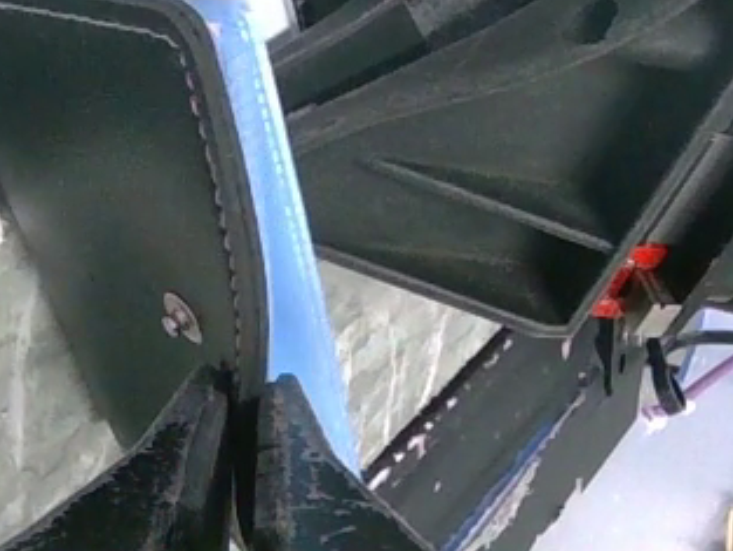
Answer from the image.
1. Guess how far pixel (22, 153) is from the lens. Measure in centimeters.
Roughly 15.8 centimeters.
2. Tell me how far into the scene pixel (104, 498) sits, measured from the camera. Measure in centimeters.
Roughly 9.4 centimeters.
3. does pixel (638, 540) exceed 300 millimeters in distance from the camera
Yes.
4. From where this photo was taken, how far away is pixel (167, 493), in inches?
Roughly 3.8 inches.
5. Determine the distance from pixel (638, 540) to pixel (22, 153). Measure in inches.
Roughly 20.3 inches.
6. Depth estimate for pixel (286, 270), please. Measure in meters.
Roughly 0.140 meters.
